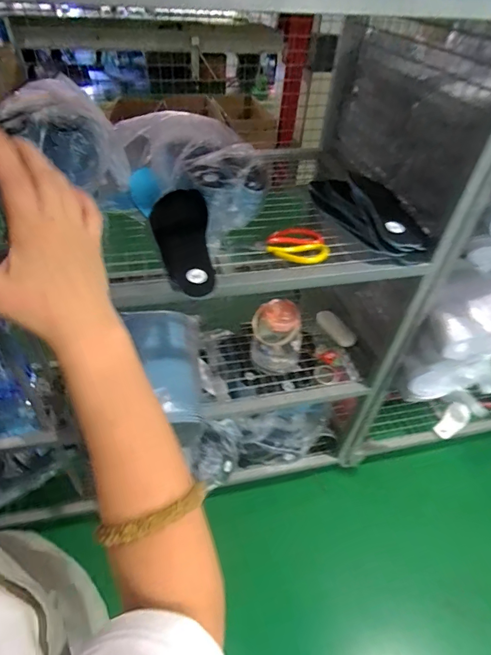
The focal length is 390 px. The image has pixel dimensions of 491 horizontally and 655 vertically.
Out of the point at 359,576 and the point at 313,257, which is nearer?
the point at 313,257

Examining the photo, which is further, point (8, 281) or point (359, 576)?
point (359, 576)

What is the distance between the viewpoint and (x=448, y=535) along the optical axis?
1.314 m

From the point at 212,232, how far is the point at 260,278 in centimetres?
12.9

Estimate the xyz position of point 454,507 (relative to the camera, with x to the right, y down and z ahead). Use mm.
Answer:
(703, 603, 1354)

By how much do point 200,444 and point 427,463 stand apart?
863 millimetres

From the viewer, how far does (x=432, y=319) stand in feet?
2.584

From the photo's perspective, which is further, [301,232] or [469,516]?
[469,516]

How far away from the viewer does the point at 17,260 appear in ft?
0.787

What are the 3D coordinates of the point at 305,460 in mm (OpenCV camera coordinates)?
(180, 396, 1192)

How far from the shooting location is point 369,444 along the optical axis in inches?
48.00

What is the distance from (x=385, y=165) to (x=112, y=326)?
32.94 inches

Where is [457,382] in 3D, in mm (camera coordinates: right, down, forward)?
(476, 122, 889)

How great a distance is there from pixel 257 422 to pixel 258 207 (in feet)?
2.147

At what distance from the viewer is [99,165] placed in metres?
0.735

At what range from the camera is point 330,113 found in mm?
1010

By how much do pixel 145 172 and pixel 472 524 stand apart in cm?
148.4

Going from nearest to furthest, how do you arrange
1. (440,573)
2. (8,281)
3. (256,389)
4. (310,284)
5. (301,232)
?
(8,281) → (310,284) → (301,232) → (256,389) → (440,573)

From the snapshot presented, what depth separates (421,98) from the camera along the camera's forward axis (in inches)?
27.89

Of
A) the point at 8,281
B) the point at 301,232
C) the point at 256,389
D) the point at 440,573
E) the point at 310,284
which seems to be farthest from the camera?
the point at 440,573

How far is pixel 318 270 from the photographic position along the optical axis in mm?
659

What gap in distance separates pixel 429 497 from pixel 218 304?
3.224ft

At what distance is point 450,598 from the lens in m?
1.214
